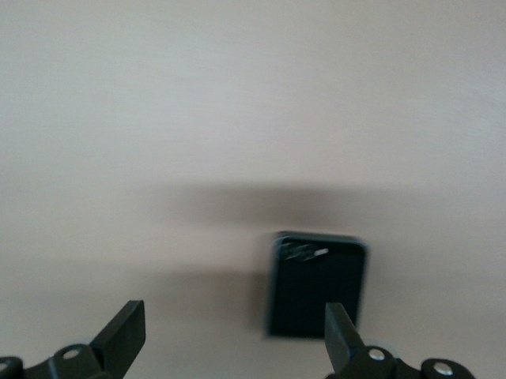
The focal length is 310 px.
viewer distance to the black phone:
22.2 centimeters
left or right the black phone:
right
